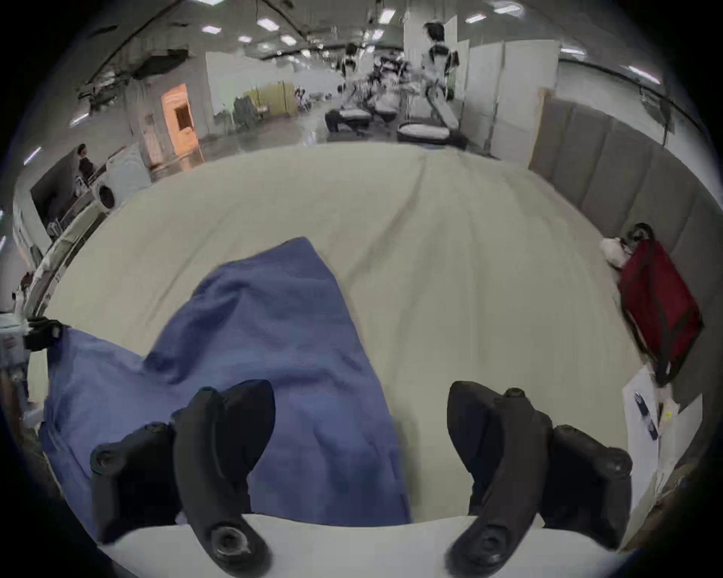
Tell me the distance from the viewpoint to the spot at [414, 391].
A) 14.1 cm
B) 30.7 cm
A

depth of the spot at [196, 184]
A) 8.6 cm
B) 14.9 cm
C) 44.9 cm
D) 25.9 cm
C

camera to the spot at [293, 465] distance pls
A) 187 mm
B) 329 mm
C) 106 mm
C

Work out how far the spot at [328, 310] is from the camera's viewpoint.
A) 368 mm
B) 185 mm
B

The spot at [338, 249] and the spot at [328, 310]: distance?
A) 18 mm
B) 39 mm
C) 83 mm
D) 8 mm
C

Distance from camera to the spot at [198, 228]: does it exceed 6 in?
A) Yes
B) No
A

